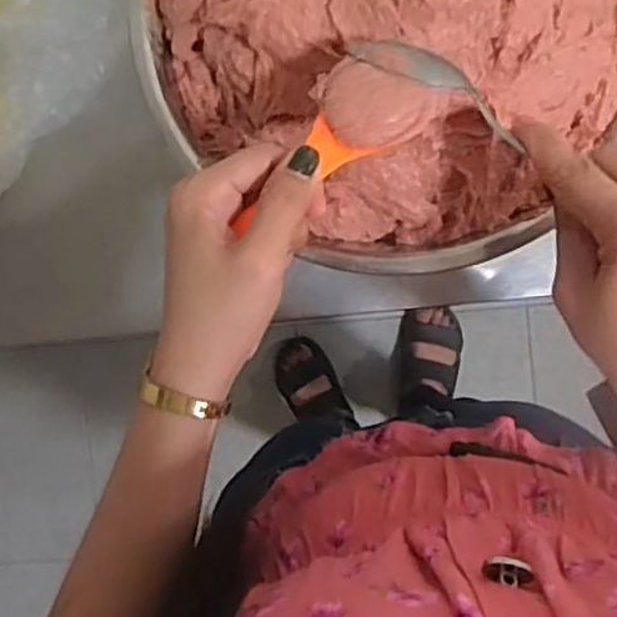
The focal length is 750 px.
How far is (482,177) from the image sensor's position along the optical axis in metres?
0.394

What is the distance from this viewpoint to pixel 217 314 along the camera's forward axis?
0.307 m

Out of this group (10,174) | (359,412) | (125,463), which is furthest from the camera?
(359,412)

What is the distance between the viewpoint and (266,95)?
1.270ft

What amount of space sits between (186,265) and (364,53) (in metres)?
0.120

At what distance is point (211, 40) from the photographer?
0.397 metres

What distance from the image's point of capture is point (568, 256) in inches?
12.85

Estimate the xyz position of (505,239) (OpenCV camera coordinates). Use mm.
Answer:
(107, -39, 425)

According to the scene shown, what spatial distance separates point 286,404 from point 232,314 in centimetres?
98.6

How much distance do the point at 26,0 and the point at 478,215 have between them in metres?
0.309

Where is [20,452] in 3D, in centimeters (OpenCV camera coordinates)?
(-54.4, 27.1, 138.0)

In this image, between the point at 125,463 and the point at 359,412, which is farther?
the point at 359,412

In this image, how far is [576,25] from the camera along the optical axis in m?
0.385

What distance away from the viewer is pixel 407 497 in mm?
362

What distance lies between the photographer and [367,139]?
1.037 ft

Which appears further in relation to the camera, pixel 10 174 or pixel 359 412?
pixel 359 412

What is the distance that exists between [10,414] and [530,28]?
1231 millimetres

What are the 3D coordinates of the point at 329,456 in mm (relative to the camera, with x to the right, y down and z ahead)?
(11, 85, 436)

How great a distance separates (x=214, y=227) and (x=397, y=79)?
100mm

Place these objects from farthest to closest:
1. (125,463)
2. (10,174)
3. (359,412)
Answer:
(359,412) > (10,174) > (125,463)

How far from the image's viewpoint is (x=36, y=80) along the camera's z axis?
457mm

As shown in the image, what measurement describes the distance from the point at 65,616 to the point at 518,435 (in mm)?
256

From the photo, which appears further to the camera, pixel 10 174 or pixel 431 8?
pixel 10 174
